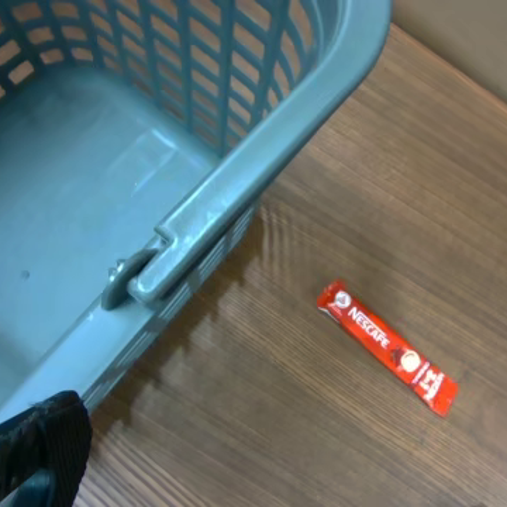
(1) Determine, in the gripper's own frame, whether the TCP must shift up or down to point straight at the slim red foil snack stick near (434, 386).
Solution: Down.
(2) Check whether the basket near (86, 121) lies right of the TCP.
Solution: Nope.
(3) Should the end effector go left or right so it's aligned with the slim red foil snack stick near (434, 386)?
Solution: Right.
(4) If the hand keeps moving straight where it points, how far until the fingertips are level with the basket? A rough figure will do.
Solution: Roughly 356 mm.
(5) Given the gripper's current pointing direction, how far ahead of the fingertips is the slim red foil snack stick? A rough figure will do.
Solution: Roughly 254 mm.
